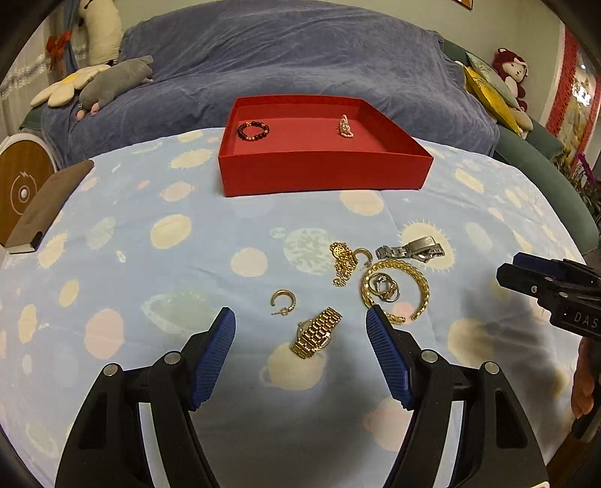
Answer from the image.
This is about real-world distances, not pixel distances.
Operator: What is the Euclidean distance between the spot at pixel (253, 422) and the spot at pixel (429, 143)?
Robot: 0.53 meters
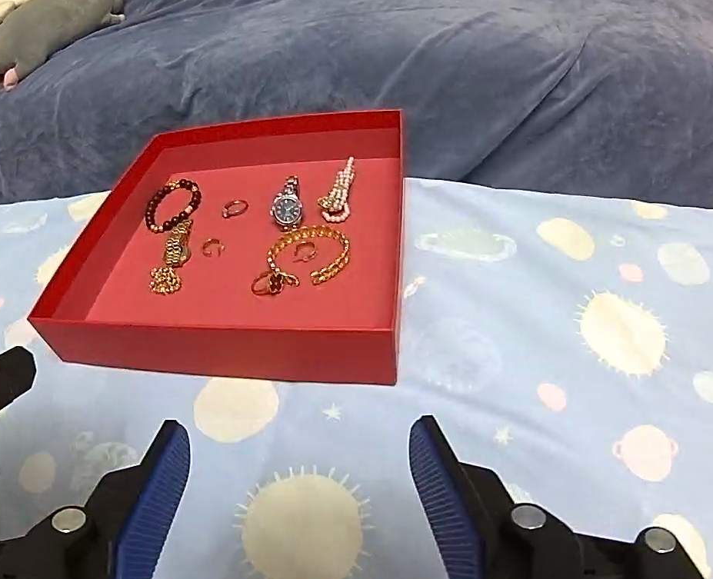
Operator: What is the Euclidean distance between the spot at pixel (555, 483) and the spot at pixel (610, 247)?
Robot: 0.19 meters
